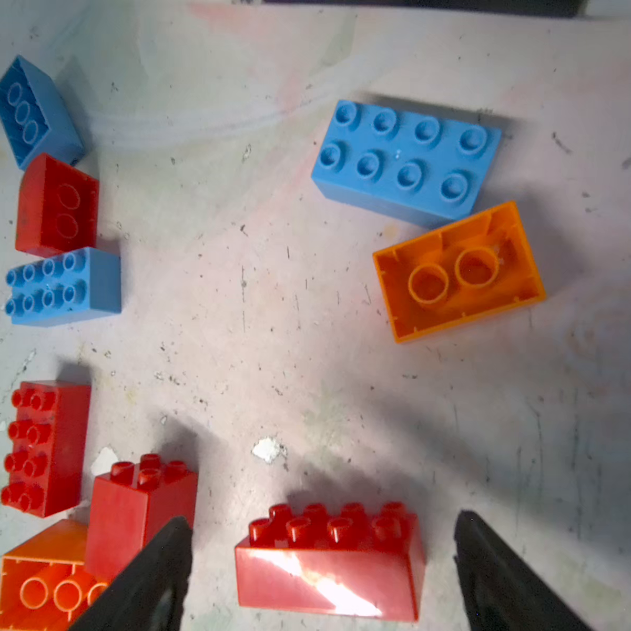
- the orange studded plastic brick at x=461, y=274, width
- 1.3 inches
- how far is it the orange studded plastic brick at x=461, y=274 to the blue brick at x=405, y=165
- 1.7 inches
